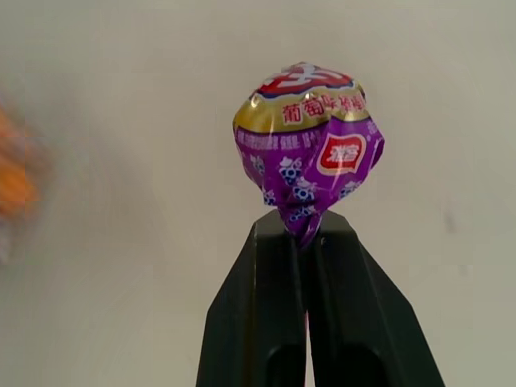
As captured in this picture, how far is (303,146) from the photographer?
77 mm

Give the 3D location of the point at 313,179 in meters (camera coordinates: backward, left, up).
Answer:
(-0.077, -0.011, 0.003)

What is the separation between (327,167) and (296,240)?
0.016 metres

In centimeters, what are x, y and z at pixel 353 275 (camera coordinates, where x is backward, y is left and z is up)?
(-7.1, -1.7, -1.5)

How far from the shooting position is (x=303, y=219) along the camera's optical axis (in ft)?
0.263

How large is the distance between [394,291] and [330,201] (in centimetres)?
2.1

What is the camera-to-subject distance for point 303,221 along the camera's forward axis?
3.16 inches

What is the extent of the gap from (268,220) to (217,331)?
2.8 centimetres

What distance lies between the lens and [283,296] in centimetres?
6.6

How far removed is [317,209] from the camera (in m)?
0.079

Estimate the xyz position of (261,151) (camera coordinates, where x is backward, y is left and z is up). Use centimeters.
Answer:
(-8.0, -0.1, 0.9)

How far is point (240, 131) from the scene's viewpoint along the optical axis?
0.280ft

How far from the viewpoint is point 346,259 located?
74 millimetres

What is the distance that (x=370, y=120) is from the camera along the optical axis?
0.267ft

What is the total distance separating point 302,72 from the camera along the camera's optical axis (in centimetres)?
8.9
